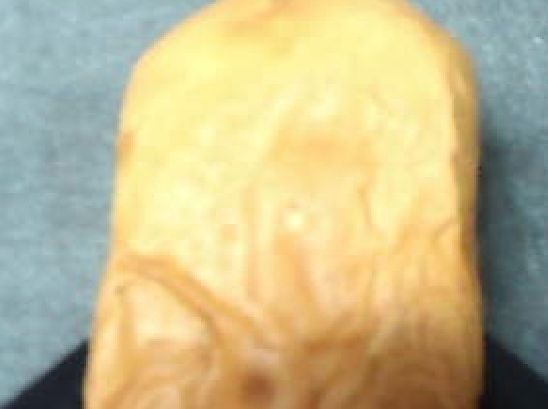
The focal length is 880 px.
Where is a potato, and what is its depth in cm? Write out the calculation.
Location: (293, 265)
Endpoints: (98, 295), (480, 295)
Apparent size = 480 − 98 = 382 px
True size ≈ 4.2 cm
Distance from the camera = focal length × true size / apparent size = 880 × 4.2 / 382 = 9.7 cm
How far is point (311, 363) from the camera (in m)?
0.09
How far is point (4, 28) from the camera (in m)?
0.15
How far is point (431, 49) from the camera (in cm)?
10.2
